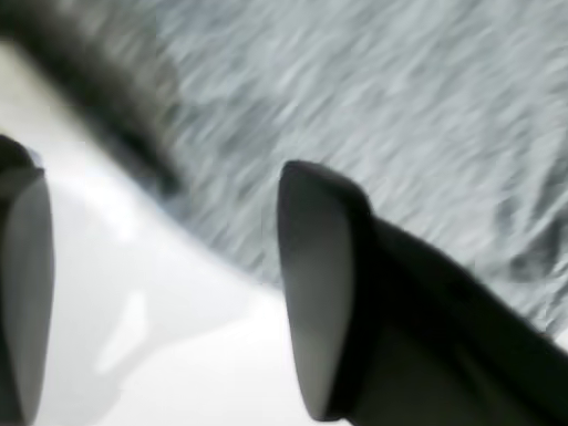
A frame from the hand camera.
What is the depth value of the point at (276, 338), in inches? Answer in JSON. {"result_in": 7.0}
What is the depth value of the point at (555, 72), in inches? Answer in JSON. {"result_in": 7.9}
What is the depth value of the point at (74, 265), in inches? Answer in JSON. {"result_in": 5.0}
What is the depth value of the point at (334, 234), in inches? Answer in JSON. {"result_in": 3.6}
